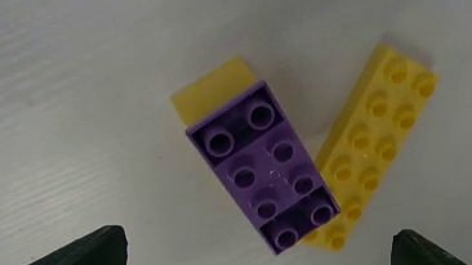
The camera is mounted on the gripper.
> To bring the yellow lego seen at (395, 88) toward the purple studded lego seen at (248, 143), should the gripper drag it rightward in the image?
no
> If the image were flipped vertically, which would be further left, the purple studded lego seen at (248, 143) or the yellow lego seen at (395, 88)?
the purple studded lego
